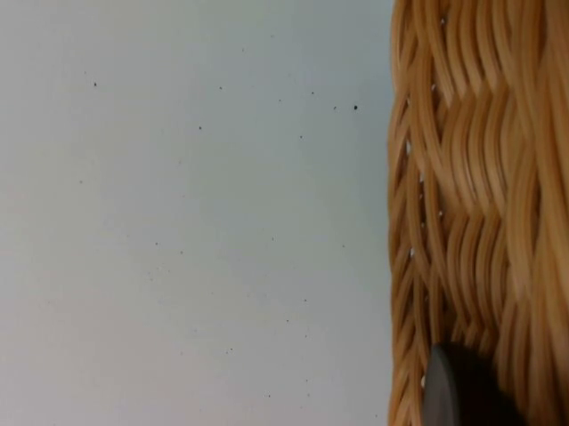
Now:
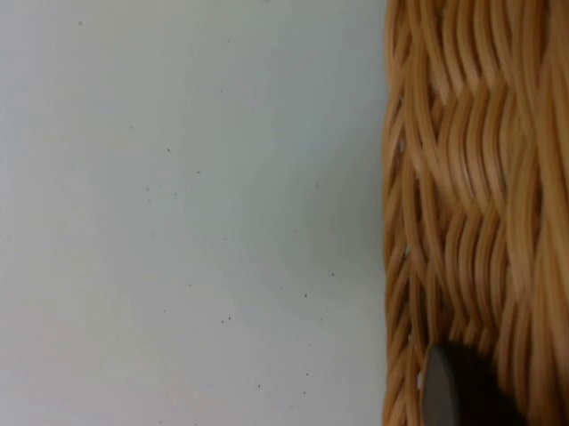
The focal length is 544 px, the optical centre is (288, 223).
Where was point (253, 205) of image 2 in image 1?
[232, 270]
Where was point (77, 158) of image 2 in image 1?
[105, 270]
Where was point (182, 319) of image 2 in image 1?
[202, 361]
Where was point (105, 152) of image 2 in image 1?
[122, 261]
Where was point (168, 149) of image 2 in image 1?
[163, 248]
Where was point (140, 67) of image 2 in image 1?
[132, 202]
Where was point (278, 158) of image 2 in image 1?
[241, 233]
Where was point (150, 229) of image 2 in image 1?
[164, 304]
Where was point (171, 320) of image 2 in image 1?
[194, 364]
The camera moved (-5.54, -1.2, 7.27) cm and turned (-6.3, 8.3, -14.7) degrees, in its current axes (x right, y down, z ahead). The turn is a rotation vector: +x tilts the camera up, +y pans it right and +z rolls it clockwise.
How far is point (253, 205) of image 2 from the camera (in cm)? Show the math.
In image 1: (232, 270)
Lens distortion: small
With the camera's turn undone = (232, 270) rotated by (6.3, -8.3, 14.7) degrees = (149, 185)
Parallax in x = 149 - 253 = -104 px
Pixels from centre = 149 - 288 = -139 px
Depth = (focal length * move right - pixels from centre * move ahead) / parallax = (544 * (-5.54) - (-139) * 7.27) / (-104) = (-3013.76 - (-1010.53)) / (-104) = -2003.23 / (-104) = 19.3 cm
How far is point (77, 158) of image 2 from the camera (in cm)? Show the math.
In image 1: (105, 270)
Lens distortion: small
With the camera's turn undone = (105, 270) rotated by (6.3, -8.3, 14.7) degrees = (14, 150)
Parallax in x = 14 - 77 = -63 px
Pixels from centre = 14 - 288 = -274 px
Depth = (focal length * move right - pixels from centre * move ahead) / parallax = (544 * (-5.54) - (-274) * 7.27) / (-63) = (-3013.76 - (-1991.98)) / (-63) = -1021.78 / (-63) = 16.2 cm
